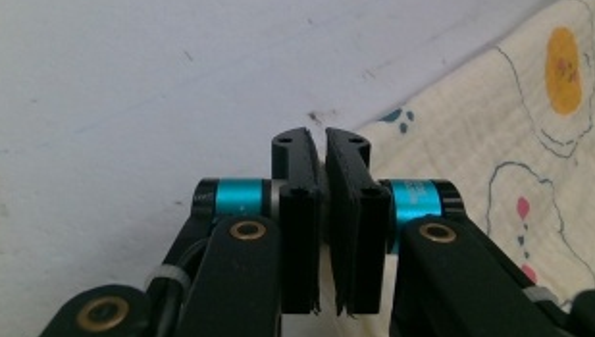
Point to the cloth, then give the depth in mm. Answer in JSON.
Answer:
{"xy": [542, 135], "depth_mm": 195}

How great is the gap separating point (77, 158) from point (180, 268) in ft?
0.278

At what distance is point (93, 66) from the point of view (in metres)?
0.153

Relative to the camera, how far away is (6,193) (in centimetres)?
12.2

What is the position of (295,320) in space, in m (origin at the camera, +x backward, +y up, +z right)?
(-0.128, -0.045, -0.001)

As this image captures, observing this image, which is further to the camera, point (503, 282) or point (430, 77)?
point (430, 77)

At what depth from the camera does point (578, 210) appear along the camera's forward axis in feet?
0.608

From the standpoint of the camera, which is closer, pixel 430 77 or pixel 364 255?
pixel 364 255

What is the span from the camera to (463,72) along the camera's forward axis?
19.5 centimetres

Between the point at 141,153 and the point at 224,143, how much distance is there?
0.029m

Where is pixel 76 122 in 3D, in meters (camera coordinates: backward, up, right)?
(-0.140, 0.016, -0.077)

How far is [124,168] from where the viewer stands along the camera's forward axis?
136 mm

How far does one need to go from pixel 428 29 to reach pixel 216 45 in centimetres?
11.7

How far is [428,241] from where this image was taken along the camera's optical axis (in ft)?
0.231

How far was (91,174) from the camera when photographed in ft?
0.433

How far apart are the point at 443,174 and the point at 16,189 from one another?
6.05 inches

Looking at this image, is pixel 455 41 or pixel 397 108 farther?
pixel 455 41

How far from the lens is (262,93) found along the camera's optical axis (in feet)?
0.554
